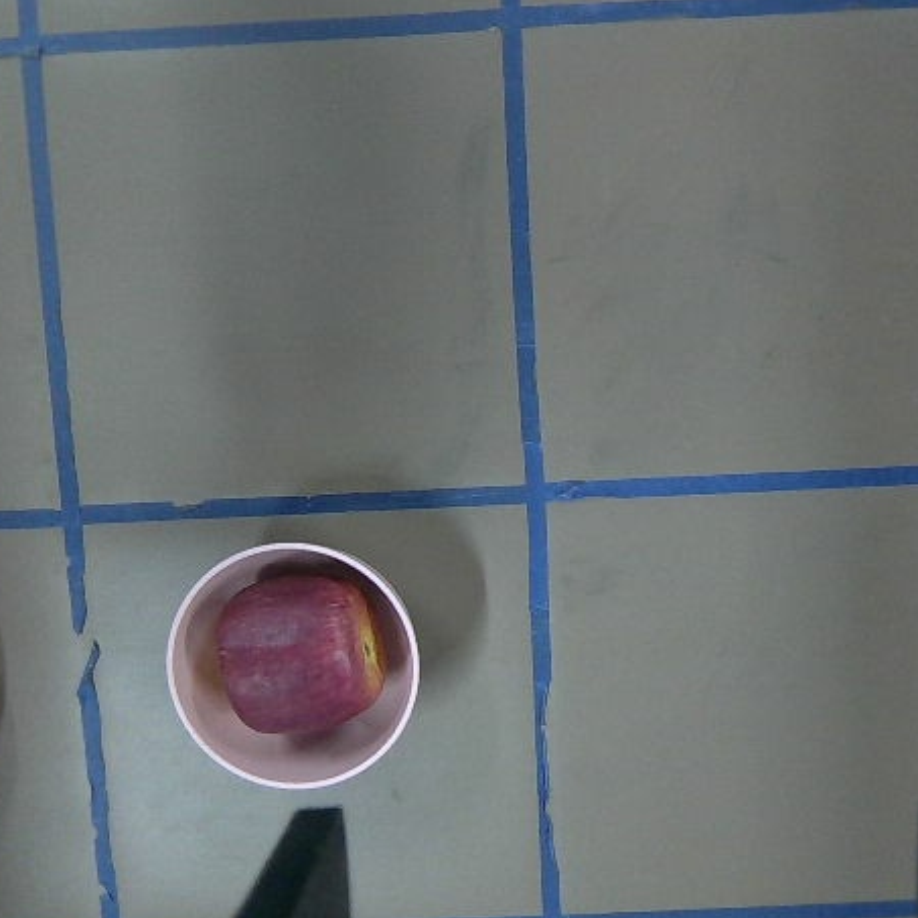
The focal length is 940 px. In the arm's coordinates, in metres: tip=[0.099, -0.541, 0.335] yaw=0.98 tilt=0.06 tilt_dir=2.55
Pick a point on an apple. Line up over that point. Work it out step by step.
Apple: pixel (294, 635)
Going straight down, the gripper lands at: (586, 569)
Gap right in the picture ≈ -0.136 m
Gap up in the picture ≈ -0.019 m
Picture right, in the arm's axes = (cos(yaw), sin(yaw)) = (cos(0.98), sin(0.98)) = (0.557, 0.830)
Picture up, in the arm's axes = (-sin(yaw), cos(yaw)) = (-0.830, 0.557)
Move = gap right * picture right + gap up * picture up = -0.136 * (0.557, 0.830) + (-0.019) * (-0.830, 0.557) = (-0.060, -0.123) m
Target = tip + move = (0.099, -0.541) + (-0.060, -0.123) = (0.039, -0.664) m
Distance to move = sqrt((-0.060)^2 + (-0.123)^2) = 0.137 m
Lined up to begin with (within 0.02 m)? 0.137 >= 0.02, so no
